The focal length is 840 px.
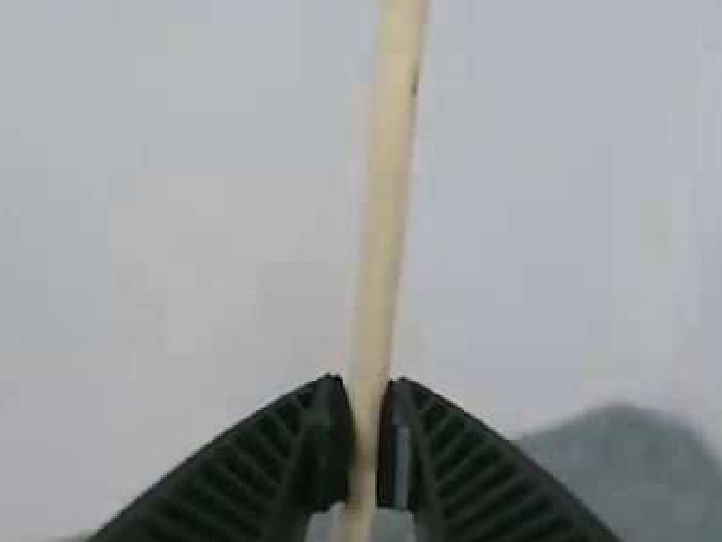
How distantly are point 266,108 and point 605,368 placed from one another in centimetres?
34.8

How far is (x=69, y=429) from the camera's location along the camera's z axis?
52.4 cm

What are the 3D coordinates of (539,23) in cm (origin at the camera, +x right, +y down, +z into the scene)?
(9.9, -13.8, 45.8)

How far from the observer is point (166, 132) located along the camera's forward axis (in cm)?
43.3

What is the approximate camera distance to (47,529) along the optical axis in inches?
21.88

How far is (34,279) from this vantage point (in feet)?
1.515

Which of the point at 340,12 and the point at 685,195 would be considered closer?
the point at 340,12

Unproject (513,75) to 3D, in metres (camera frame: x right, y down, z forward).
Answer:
(0.087, -0.112, 0.474)

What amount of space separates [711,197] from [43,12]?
42.2cm

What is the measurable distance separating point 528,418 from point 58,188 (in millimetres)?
376

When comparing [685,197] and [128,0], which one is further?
[685,197]

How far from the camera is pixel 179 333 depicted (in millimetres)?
510

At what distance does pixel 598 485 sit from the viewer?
1.832ft

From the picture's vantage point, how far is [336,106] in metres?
0.450

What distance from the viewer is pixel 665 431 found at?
1.969 ft

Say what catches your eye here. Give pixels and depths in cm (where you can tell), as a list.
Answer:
- grey bench (665,516): 53.7 cm
- chopstick (399,65)

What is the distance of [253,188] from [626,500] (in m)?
0.312
